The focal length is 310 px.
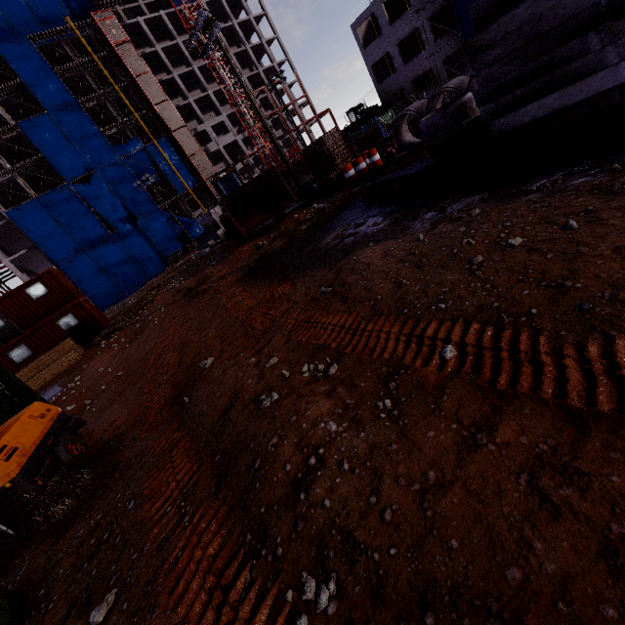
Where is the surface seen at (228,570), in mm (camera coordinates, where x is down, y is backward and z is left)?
(1932, -2338, 632)

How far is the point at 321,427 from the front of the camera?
9.32 feet

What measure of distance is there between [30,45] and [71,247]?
25.4 m

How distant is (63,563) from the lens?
3.43 metres

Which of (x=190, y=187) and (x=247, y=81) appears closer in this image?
(x=190, y=187)

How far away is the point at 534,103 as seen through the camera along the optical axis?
5.75 m

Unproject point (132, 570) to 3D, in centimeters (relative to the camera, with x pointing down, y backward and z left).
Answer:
(232, -281, 162)

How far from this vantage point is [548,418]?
84.1 inches

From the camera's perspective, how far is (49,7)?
43.5m

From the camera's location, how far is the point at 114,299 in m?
46.1

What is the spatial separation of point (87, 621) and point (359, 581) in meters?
2.63

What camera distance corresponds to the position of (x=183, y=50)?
51344mm

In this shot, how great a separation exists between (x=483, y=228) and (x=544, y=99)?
10.5 ft

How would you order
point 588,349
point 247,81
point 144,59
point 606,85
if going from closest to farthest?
point 588,349 → point 606,85 → point 144,59 → point 247,81

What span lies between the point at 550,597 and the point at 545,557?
16cm

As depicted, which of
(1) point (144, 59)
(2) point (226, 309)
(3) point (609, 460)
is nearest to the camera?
(3) point (609, 460)

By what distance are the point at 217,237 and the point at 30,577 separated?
29850 millimetres

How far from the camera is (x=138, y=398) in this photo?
7.16m

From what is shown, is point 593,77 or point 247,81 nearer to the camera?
point 593,77

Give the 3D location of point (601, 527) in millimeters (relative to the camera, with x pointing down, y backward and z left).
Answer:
(1094, -1588, -1466)

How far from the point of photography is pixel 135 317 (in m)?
17.9

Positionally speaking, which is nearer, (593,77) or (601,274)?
(601,274)

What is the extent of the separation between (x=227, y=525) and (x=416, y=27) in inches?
1795
